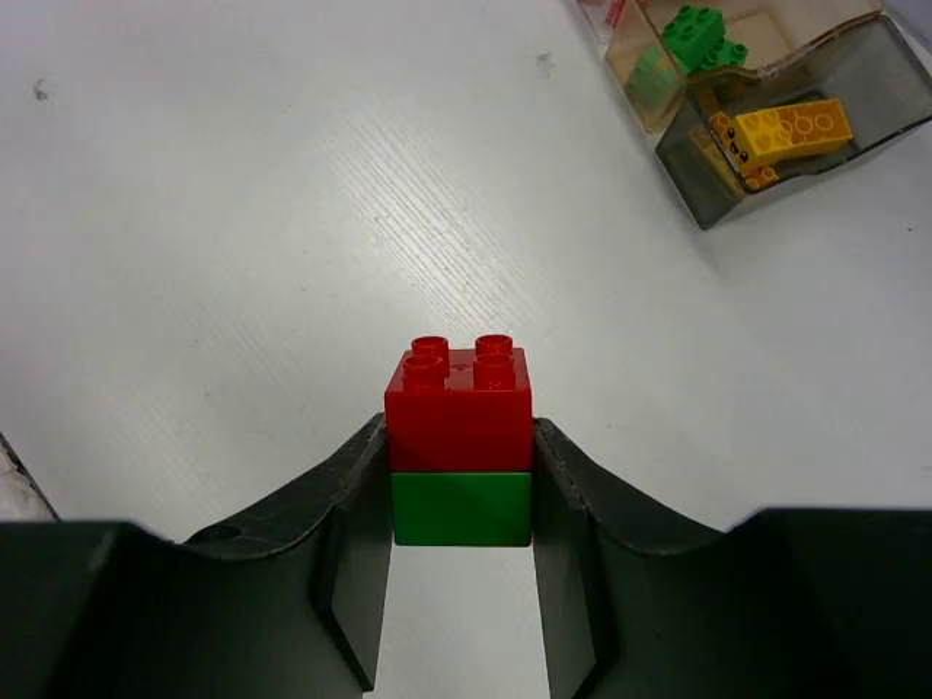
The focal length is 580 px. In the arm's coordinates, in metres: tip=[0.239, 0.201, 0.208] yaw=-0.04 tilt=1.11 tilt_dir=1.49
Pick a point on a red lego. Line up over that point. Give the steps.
Red lego: pixel (457, 404)
Where the gripper would land: (461, 427)
Offset right in the image ≈ -0.002 m
Offset up in the image ≈ 0.002 m
Image right, in the arm's axes = (cos(yaw), sin(yaw)) = (cos(-0.04), sin(-0.04)) = (0.999, -0.040)
Image up, in the arm's axes = (-sin(yaw), cos(yaw)) = (0.040, 0.999)
Move = offset right * image right + offset up * image up = -0.002 * (0.999, -0.040) + 0.002 * (0.040, 0.999) = (-0.002, 0.002) m
Goal = tip + move = (0.239, 0.201) + (-0.002, 0.002) = (0.237, 0.203) m
Length of the move = sqrt((-0.002)^2 + 0.002^2) = 0.003 m
Lined up before the move (within 0.02 m)? 0.003 < 0.02, so yes
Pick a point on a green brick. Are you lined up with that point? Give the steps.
Green brick: pixel (441, 508)
Where the gripper would land: (461, 427)
Offset right in the image ≈ -0.005 m
Offset up in the image ≈ -0.020 m
Image right, in the arm's axes = (cos(yaw), sin(yaw)) = (cos(-0.04), sin(-0.04)) = (0.999, -0.040)
Image up, in the arm's axes = (-sin(yaw), cos(yaw)) = (0.040, 0.999)
Move = offset right * image right + offset up * image up = -0.005 * (0.999, -0.040) + (-0.020) * (0.040, 0.999) = (-0.006, -0.020) m
Goal = tip + move = (0.239, 0.201) + (-0.006, -0.020) = (0.233, 0.181) m
Length of the move = sqrt((-0.006)^2 + (-0.020)^2) = 0.021 m
Lined up (within 0.02 m)? 0.021 >= 0.02, so no
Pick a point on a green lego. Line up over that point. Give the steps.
Green lego: pixel (651, 83)
Where the gripper would land: (461, 427)
Offset right in the image ≈ 0.142 m
Offset up in the image ≈ 0.253 m
Image right, in the arm's axes = (cos(yaw), sin(yaw)) = (cos(-0.04), sin(-0.04)) = (0.999, -0.040)
Image up, in the arm's axes = (-sin(yaw), cos(yaw)) = (0.040, 0.999)
Move = offset right * image right + offset up * image up = 0.142 * (0.999, -0.040) + 0.253 * (0.040, 0.999) = (0.152, 0.247) m
Goal = tip + move = (0.239, 0.201) + (0.152, 0.247) = (0.391, 0.448) m
Length of the move = sqrt(0.152^2 + 0.247^2) = 0.290 m
Lined up before the move (within 0.02 m)? 0.290 >= 0.02, so no
